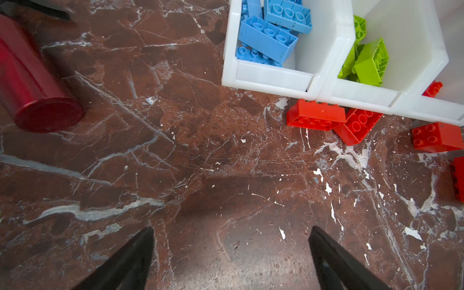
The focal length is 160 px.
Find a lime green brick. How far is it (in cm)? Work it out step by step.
Location: (371, 62)
Opposite edges: (365, 83), (378, 38)
Size in pixels = √((378 − 365)² + (83 − 38)²) = 47 px
Actual size ≈ 6.2 cm
Distance from the camera = focal length × actual size ÷ size in pixels = 160 × 6.2 ÷ 47 = 21.1 cm
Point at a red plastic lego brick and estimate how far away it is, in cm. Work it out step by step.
Location: (310, 115)
Opposite edges: (288, 111), (345, 120)
Size in pixels = √((345 − 288)² + (120 − 111)²) = 58 px
Actual size ≈ 7.0 cm
Distance from the camera = focal length × actual size ÷ size in pixels = 160 × 7.0 ÷ 58 = 19.3 cm
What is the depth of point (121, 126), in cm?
18.8
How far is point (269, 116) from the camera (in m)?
0.223
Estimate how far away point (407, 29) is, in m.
0.212
